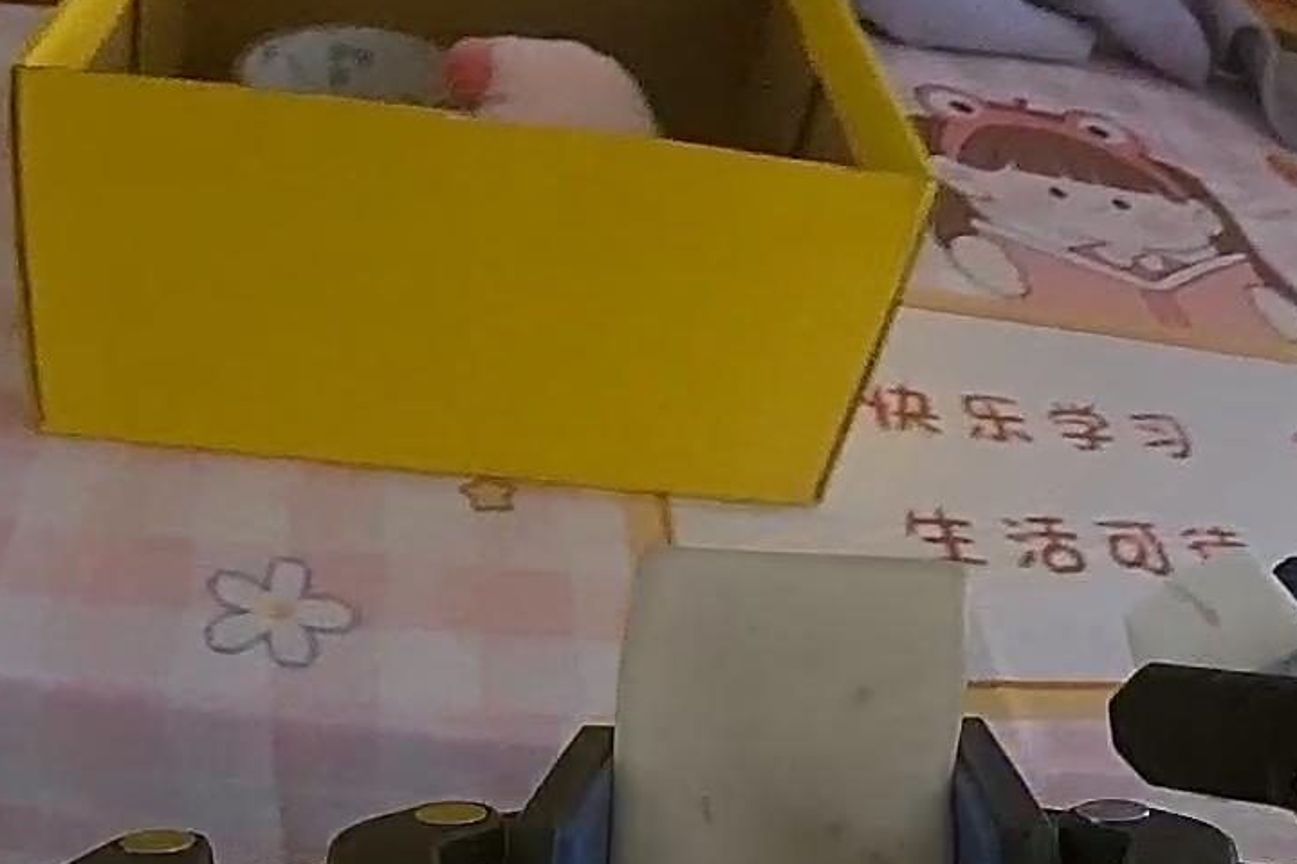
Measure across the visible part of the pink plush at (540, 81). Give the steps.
Physical size ≈ 7.0 cm
Opposite edges: (438, 71), (643, 93)
Apparent size = √((643 - 438)² + (93 - 71)²) = 206 px
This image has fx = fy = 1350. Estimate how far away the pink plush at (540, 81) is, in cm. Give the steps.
Distance from the camera = focal length · physical size / apparent size = 1350 · 7.0 / 206 = 45.9 cm
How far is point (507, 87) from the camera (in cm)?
42.1
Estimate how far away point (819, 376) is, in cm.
38.1
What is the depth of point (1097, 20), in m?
0.798
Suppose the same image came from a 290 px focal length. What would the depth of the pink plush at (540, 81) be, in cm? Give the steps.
Distance from the camera = focal length · physical size / apparent size = 290 · 7.0 / 206 = 9.9 cm
